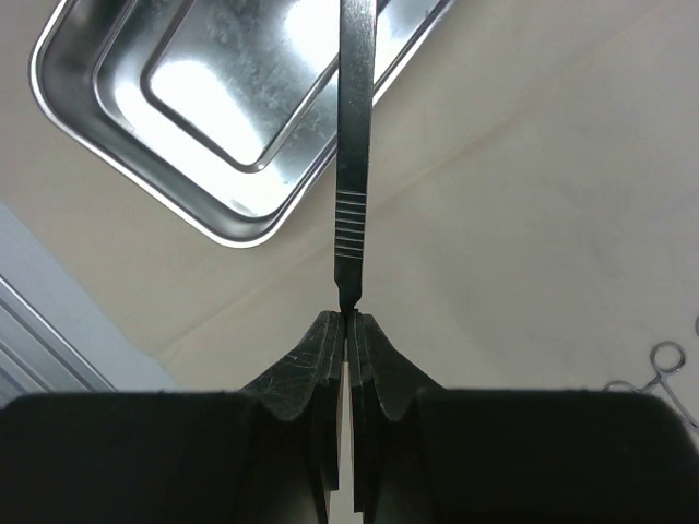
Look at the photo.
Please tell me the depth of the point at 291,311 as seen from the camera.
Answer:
Estimated at 317 mm.
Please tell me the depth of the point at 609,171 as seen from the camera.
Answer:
Estimated at 283 mm.
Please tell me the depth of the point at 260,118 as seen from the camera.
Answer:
Estimated at 270 mm.
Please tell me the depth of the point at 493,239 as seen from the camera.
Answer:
Estimated at 298 mm.
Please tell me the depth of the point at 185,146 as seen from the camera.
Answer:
Estimated at 276 mm.
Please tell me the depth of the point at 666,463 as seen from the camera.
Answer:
Estimated at 28 mm.
